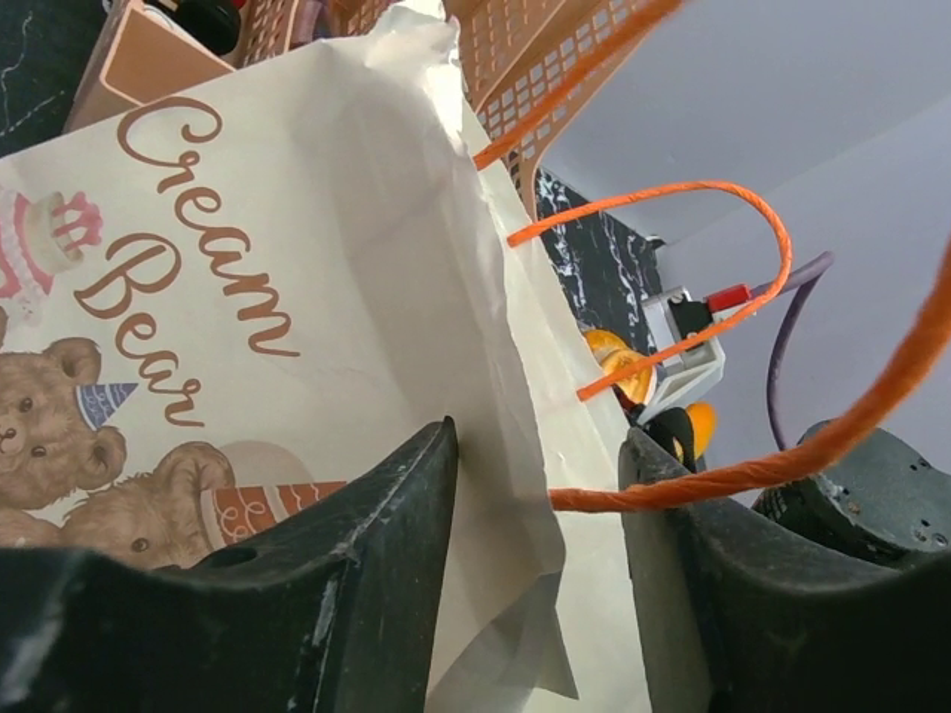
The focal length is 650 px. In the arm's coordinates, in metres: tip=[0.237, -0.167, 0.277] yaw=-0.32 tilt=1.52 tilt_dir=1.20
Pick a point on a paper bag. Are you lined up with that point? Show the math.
Paper bag: pixel (219, 305)
Spot straight below the gripper: (510, 453)
Gap right in the image ≈ -0.058 m
Gap up in the image ≈ 0.044 m
Image right, in the arm's axes = (cos(yaw), sin(yaw)) = (cos(-0.32), sin(-0.32)) = (0.949, -0.315)
Image up, in the arm's axes = (-sin(yaw), cos(yaw)) = (0.315, 0.949)
Move = gap right × image right + gap up × image up = -0.058 × (0.949, -0.315) + 0.044 × (0.315, 0.949) = (-0.041, 0.060) m
Goal = tip + move = (0.237, -0.167) + (-0.041, 0.060) = (0.196, -0.107) m
Distance to move = √((-0.041)² + 0.060²) = 0.073 m
Lined up (within 0.02 m)? 0.073 ≥ 0.02, so no
